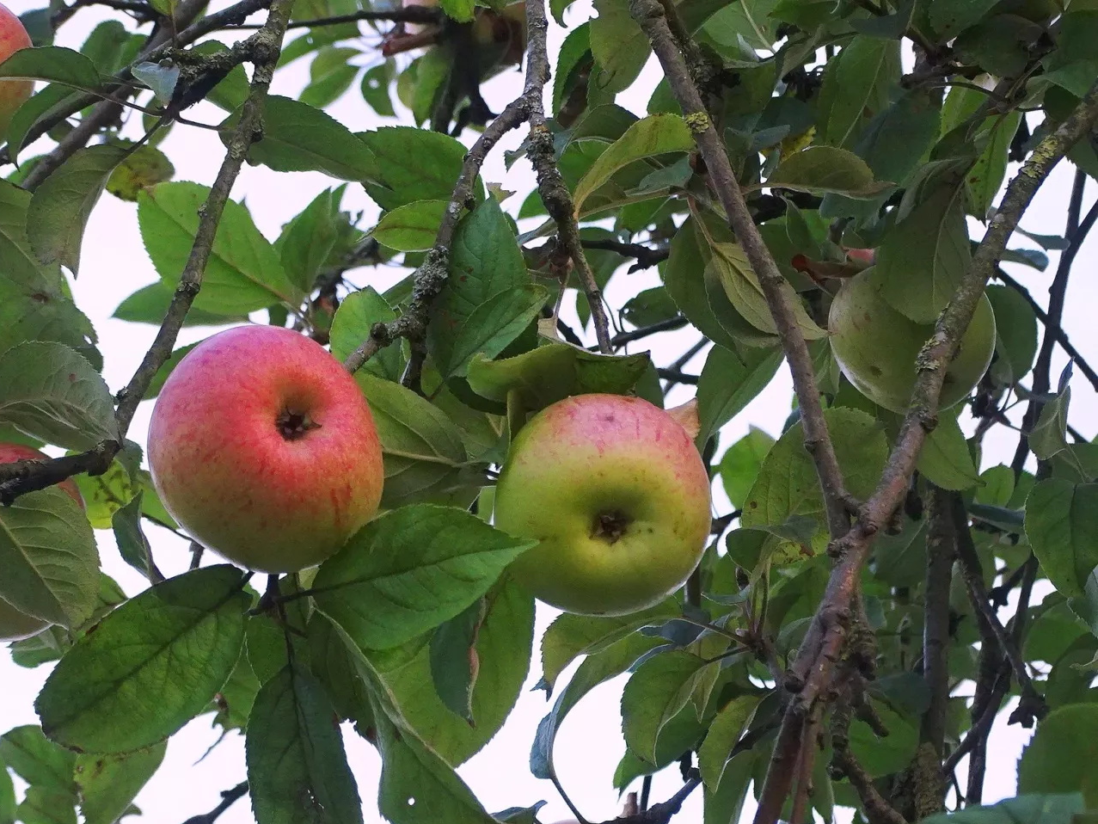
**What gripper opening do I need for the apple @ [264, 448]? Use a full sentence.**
For the apple @ [264, 448], the width is 2.8 in.

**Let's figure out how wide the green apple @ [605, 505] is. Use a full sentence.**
The width across the green apple @ [605, 505] works out to 2.6 in.

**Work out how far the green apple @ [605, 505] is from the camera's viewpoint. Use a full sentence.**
Measured from the camera, the green apple @ [605, 505] is 21.6 in away.

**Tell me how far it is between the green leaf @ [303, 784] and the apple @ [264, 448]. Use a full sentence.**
The apple @ [264, 448] lies at a distance from the green leaf @ [303, 784] of about 3.8 in.

